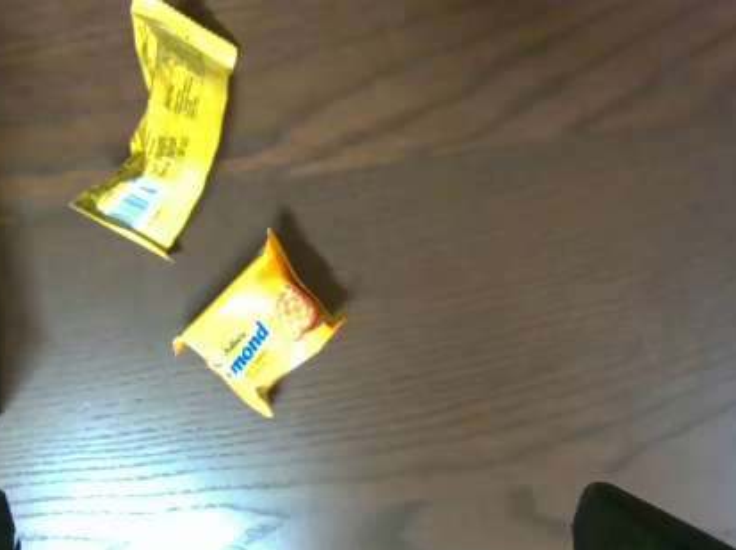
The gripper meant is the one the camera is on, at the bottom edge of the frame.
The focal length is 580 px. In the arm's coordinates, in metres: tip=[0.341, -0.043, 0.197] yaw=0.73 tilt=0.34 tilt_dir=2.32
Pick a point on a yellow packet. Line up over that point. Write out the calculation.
Yellow packet: pixel (264, 328)
Going straight down, the gripper lands at: (289, 358)
Error right in the picture ≈ -0.012 m
Error up in the picture ≈ 0.015 m
Picture right, in the arm's axes = (cos(yaw), sin(yaw)) = (cos(0.73), sin(0.73)) = (0.745, 0.667)
Picture up, in the arm's axes = (-sin(yaw), cos(yaw)) = (-0.667, 0.745)
Move = error right · picture right + error up · picture up = -0.012 · (0.745, 0.667) + 0.015 · (-0.667, 0.745) = (-0.019, 0.003) m
Target = tip + move = (0.341, -0.043) + (-0.019, 0.003) = (0.322, -0.040) m
Length of the move = √((-0.019)² + 0.003²) = 0.019 m
Lined up before the move (within 0.02 m)? 0.019 < 0.02, so yes
